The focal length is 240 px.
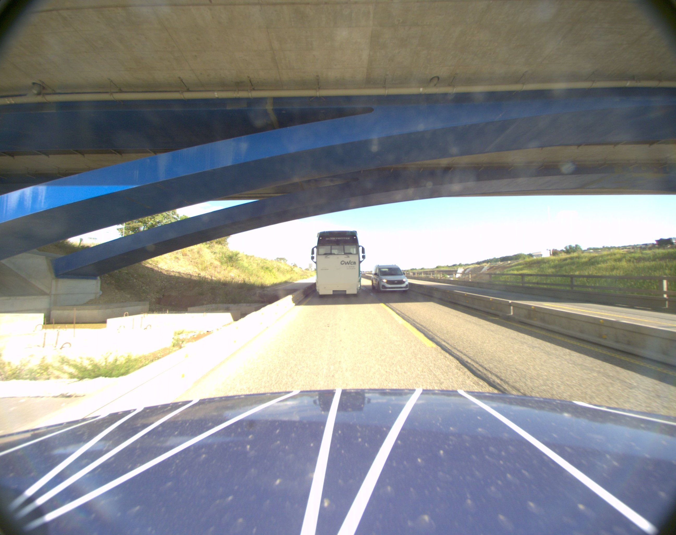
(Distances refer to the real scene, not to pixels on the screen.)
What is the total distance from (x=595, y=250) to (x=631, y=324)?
227 feet

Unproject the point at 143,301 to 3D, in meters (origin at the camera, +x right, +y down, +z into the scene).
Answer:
(-13.32, 2.12, 16.17)

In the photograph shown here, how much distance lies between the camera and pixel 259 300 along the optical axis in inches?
686

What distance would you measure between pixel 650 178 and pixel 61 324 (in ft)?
101

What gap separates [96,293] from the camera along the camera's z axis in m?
14.0

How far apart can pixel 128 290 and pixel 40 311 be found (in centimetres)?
499

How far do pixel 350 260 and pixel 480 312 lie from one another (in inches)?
275

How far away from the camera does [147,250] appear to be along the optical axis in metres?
12.5

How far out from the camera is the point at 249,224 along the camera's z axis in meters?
12.9

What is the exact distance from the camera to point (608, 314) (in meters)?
8.38

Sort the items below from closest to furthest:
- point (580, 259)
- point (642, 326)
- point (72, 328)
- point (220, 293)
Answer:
point (642, 326), point (72, 328), point (220, 293), point (580, 259)

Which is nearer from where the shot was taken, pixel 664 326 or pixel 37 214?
pixel 664 326

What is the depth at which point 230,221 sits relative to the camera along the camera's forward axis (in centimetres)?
1221

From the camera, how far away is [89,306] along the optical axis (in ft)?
42.8

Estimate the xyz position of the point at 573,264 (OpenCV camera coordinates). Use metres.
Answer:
(47.88, -1.20, 48.47)

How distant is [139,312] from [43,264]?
4622 millimetres

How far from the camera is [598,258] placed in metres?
44.3

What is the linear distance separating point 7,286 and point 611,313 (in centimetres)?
2503

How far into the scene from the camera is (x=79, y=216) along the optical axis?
25.1 feet

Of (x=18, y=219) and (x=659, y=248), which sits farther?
(x=659, y=248)

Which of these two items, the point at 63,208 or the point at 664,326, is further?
the point at 63,208

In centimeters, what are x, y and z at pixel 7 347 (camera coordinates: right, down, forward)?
(-771, 179, 552)

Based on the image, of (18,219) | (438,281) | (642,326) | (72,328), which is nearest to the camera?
(642,326)
